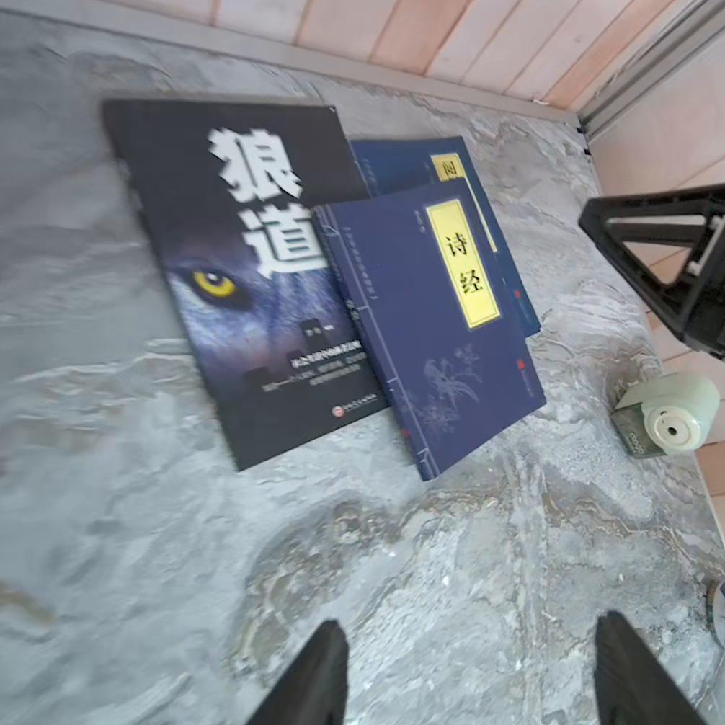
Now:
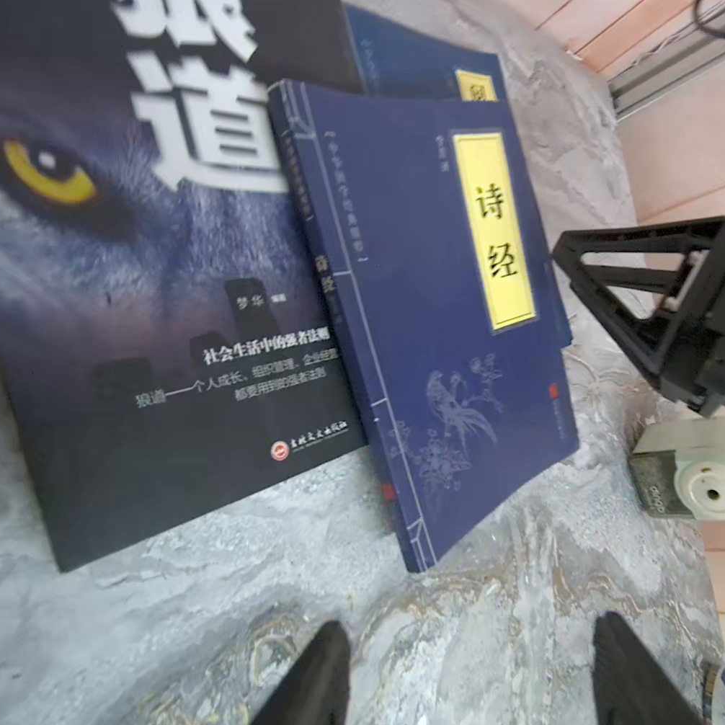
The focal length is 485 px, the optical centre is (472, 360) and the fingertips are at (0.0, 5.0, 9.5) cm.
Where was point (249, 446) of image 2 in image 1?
[321, 409]
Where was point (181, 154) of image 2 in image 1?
[270, 258]
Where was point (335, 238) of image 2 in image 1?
[356, 288]
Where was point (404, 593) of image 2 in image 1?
[426, 500]
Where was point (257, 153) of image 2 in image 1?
[308, 248]
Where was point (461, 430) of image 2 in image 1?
[451, 395]
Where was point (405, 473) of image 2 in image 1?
[413, 421]
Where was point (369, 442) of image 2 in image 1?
[390, 405]
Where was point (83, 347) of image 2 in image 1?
[238, 364]
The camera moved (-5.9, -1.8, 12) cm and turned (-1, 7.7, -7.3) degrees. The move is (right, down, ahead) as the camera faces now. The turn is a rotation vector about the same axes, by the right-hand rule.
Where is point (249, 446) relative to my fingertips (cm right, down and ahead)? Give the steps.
Match in image 1: (321, 409)
Lens distortion: small
Corrected for the turn = (321, 409) rotated by (1, -7.7, 7.3) degrees = (241, 378)
Shift in y = 378 - 446 = -68 px
Pixels from centre = 378 - 360 = 18 px
Depth = (focal length * move down - pixels from centre * move ahead) / shift = (485 * (-1.8) - 18 * 12) / (-68) = (-873 - 216) / (-68) = -1089 / (-68) = 16.0 cm
Right of the camera: about -7.3 cm
Down from the camera: about 2.6 cm
From the fingertips = (right, down, depth) - fingertips = (-7.3, 2.6, 16.0) - (0.0, 5.0, 9.5) = (-7.3, -2.4, 6.5) cm
Between the fingers? no
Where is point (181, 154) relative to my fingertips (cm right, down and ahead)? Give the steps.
Match in image 1: (270, 258)
Lens distortion: small
Corrected for the turn = (270, 258) rotated by (1, -7.7, 7.3) degrees = (204, 211)
Shift in y = 211 - 154 = 57 px
Pixels from centre = 211 - 360 = -149 px
Depth = (focal length * move down - pixels from centre * move ahead) / shift = (485 * (-1.8) - (-149) * 12) / 57 = (-873 - (-1788)) / 57 = 915 / 57 = 16.1 cm
Right of the camera: about -9.7 cm
Down from the camera: about -6.4 cm
From the fingertips = (right, down, depth) - fingertips = (-9.7, -6.4, 16.1) - (0.0, 5.0, 9.5) = (-9.7, -11.4, 6.6) cm
Between the fingers? no
